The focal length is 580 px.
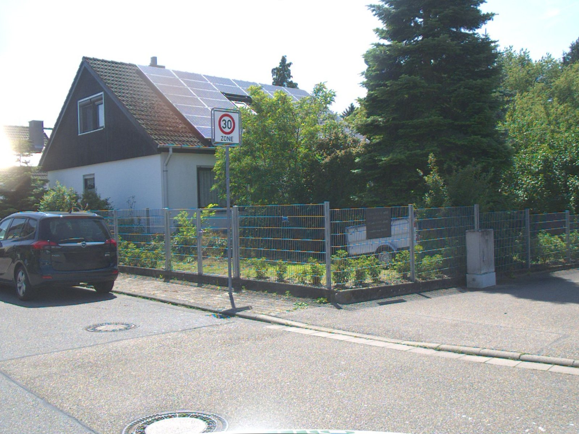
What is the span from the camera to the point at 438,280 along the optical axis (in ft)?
38.3

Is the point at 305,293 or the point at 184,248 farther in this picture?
the point at 184,248

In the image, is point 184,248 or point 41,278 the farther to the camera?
point 184,248

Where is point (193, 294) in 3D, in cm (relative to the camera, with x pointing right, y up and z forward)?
(-185, -142, 1126)

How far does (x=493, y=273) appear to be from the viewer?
1224cm

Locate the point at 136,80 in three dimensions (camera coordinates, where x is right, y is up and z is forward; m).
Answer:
(-5.95, 5.07, 22.66)

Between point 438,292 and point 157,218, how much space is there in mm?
10995

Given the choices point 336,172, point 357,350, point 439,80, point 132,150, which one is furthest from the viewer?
point 132,150

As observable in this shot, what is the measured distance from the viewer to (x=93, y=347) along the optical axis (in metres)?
7.16

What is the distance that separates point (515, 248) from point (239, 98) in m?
14.8

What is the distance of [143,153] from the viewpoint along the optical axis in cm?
1996

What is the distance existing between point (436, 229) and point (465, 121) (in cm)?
358

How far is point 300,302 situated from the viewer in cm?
990

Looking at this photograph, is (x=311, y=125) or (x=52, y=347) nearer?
(x=52, y=347)

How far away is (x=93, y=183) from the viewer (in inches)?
923

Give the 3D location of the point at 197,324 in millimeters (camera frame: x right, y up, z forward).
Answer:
(-1350, -1511, 8559)

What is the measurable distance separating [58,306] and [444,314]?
6.71 metres

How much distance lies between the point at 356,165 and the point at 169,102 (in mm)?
8359

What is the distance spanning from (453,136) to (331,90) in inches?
188

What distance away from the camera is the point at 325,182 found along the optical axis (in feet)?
58.4

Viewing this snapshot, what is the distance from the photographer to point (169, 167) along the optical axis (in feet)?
63.6

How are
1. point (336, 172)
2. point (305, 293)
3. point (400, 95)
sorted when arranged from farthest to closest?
1. point (336, 172)
2. point (400, 95)
3. point (305, 293)

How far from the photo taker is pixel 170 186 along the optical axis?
19324 mm
